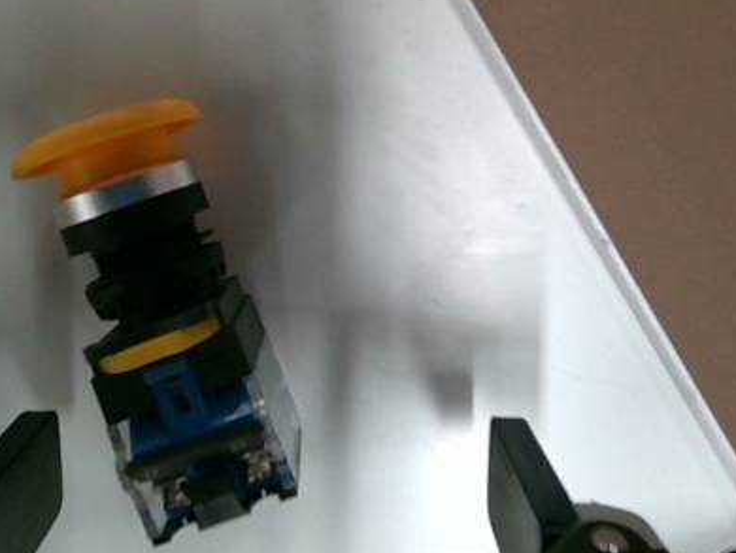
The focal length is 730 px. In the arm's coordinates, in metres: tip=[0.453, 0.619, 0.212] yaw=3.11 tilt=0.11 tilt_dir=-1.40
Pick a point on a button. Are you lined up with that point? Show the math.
Button: pixel (159, 318)
Spot straight below the gripper: (281, 434)
Gap right in the image ≈ -0.020 m
Gap up in the image ≈ 0.033 m
Image right, in the arm's axes = (cos(yaw), sin(yaw)) = (cos(3.11), sin(3.11)) = (-1.000, 0.032)
Image up, in the arm's axes = (-sin(yaw), cos(yaw)) = (-0.032, -1.000)
Move = gap right × image right + gap up × image up = -0.020 × (-1.000, 0.032) + 0.033 × (-0.032, -1.000) = (0.019, -0.034) m
New position = tip + move = (0.453, 0.619) + (0.019, -0.034) = (0.472, 0.585) m
Length of the move = √(0.019² + (-0.034)²) = 0.039 m
Lined up (within 0.02 m)? 0.039 ≥ 0.02, so no
